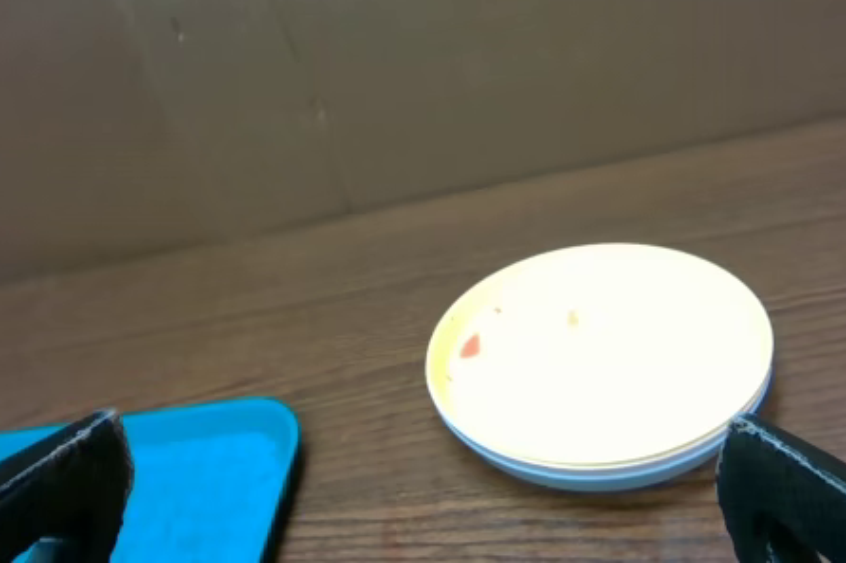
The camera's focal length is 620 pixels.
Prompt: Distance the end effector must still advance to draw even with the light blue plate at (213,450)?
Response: 21.0 centimeters

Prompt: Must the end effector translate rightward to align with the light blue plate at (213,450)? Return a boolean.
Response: false

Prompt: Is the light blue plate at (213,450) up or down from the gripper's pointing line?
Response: down

